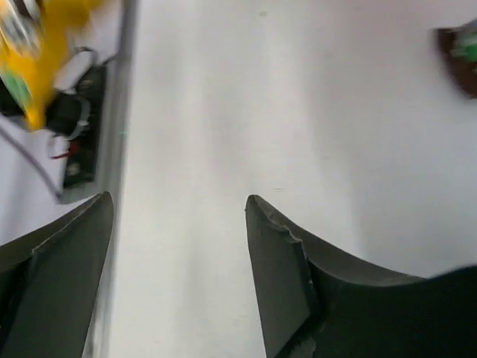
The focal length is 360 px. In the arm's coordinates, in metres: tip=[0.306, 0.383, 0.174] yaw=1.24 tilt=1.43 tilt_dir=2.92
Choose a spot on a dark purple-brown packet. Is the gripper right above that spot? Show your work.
Dark purple-brown packet: pixel (464, 54)
Going straight down, the gripper lands at: (313, 267)
Error right in the picture ~ 0.127 m
Error up in the picture ~ 0.113 m
Picture right, in the arm's axes = (cos(yaw), sin(yaw)) = (cos(1.24), sin(1.24)) = (0.325, 0.946)
Picture up, in the arm's axes = (-sin(yaw), cos(yaw)) = (-0.946, 0.325)
Move = error right * picture right + error up * picture up = 0.127 * (0.325, 0.946) + 0.113 * (-0.946, 0.325) = (-0.066, 0.157) m
Goal = tip + move = (0.306, 0.383) + (-0.066, 0.157) = (0.240, 0.540) m
Length of the move = sqrt((-0.066)**2 + 0.157**2) = 0.170 m
Lined up (within 0.02 m)? 0.170 >= 0.02, so no
